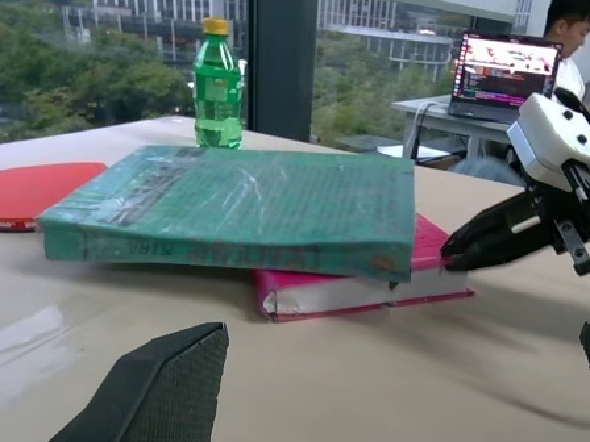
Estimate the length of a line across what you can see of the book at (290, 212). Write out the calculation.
True size ~ 23.8 cm
Edge pixels: (66, 198), (414, 220)
Size in pixels = sqrt((414 - 66)**2 + (220 - 198)**2) = 349 px
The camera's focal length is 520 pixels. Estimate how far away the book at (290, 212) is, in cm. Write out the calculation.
Depth = focal length * true size / size in pixels = 520 * 23.8 / 349 = 35.5 cm
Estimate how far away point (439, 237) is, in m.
0.396
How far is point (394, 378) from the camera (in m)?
0.279
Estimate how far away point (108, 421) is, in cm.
6.4
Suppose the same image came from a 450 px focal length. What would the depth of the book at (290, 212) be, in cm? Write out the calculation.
Depth = focal length * true size / size in pixels = 450 * 23.8 / 349 = 30.7 cm
